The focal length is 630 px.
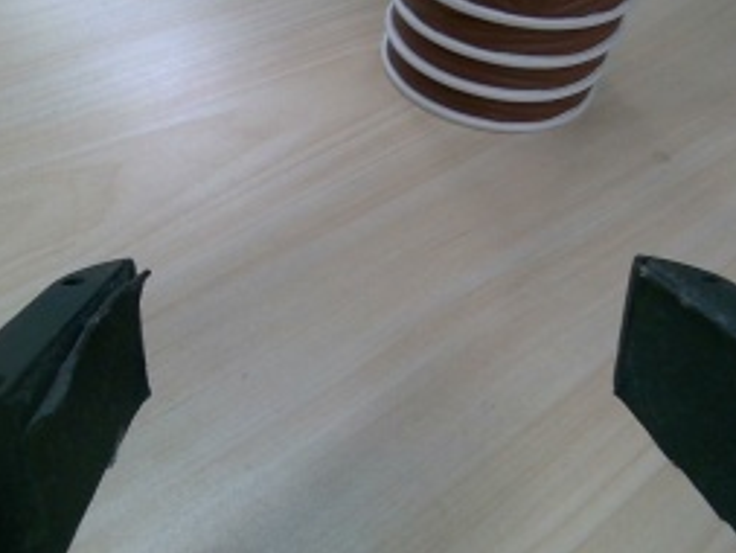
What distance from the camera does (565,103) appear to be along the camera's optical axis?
236mm

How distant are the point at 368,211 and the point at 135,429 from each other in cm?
9.9

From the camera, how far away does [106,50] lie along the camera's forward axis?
0.803ft

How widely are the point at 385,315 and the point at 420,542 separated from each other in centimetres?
6.2

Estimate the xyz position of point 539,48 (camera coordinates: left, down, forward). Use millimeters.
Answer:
(-57, -76, 212)

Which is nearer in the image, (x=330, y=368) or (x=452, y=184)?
(x=330, y=368)

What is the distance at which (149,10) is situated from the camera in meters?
0.267

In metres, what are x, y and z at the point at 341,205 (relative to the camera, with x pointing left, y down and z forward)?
(0.009, -0.024, 0.208)

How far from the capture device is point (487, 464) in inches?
6.30

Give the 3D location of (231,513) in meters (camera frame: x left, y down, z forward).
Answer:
(0.032, 0.055, 0.145)

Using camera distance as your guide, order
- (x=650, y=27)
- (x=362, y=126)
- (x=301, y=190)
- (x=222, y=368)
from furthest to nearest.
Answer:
(x=650, y=27)
(x=362, y=126)
(x=301, y=190)
(x=222, y=368)

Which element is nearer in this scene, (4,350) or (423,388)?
(4,350)

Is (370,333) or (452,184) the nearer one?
(370,333)

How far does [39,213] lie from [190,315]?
64 mm

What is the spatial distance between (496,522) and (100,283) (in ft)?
0.362

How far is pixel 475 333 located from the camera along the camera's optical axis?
0.601 ft

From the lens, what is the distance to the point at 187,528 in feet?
0.465

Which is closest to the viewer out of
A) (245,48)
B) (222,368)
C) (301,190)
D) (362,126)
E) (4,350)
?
(4,350)

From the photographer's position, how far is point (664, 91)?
0.266 m

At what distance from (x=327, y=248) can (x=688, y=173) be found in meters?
0.138

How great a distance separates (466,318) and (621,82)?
0.476 feet

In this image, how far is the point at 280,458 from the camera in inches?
6.07

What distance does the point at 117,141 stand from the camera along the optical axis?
214mm
